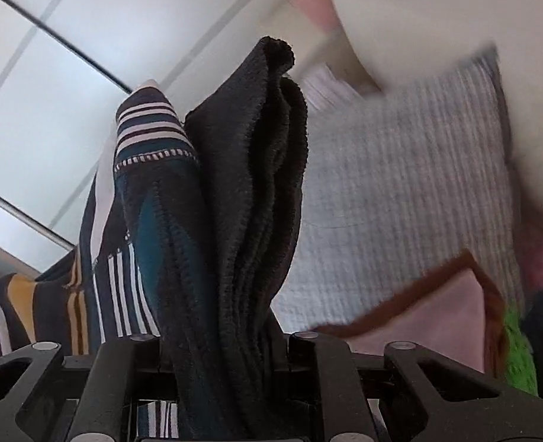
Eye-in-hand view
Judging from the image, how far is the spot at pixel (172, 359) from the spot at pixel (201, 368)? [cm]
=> 0.7
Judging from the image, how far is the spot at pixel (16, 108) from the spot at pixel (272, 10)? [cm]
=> 113.4
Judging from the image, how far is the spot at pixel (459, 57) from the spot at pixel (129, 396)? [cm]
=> 53.1
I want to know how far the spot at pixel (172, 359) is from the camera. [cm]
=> 8.5
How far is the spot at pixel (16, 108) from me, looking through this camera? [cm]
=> 158.3
